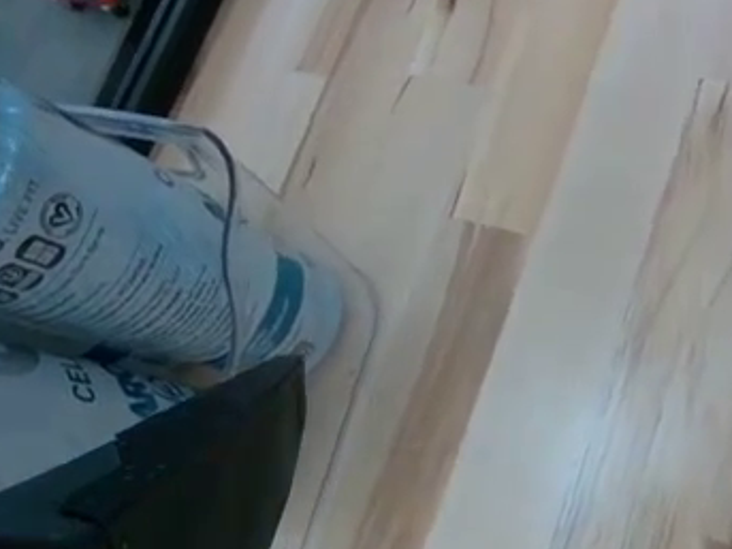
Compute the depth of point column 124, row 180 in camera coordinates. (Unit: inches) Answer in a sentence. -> From where the picture was taken, point column 124, row 180 is about 8.0 inches away.
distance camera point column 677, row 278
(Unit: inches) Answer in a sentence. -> Measured from the camera, point column 677, row 278 is 9.3 inches away.
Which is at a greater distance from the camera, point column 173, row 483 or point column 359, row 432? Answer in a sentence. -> In terms of distance to the camera, between point column 173, row 483 and point column 359, row 432 the larger belongs to point column 359, row 432.
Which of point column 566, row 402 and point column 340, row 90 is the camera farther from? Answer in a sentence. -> Given point column 566, row 402 and point column 340, row 90, the farther one from the lens is point column 340, row 90.
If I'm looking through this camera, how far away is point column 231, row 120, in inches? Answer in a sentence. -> The depth of point column 231, row 120 is 14.8 inches.
